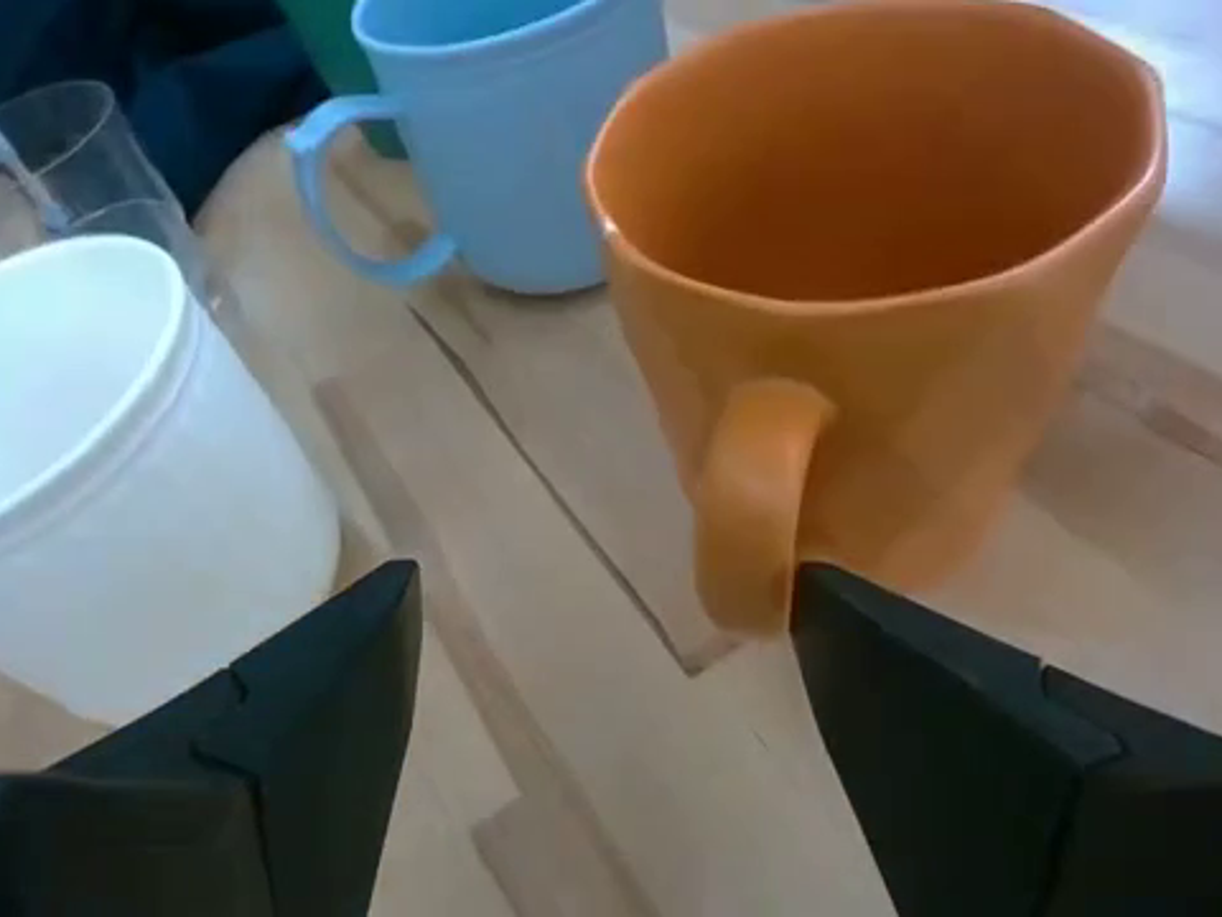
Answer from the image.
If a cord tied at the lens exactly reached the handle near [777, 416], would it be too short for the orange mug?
yes
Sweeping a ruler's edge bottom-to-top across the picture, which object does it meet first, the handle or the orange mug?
the handle
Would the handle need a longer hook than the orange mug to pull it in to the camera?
no
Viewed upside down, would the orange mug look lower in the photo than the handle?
yes
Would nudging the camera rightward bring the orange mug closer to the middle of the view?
yes
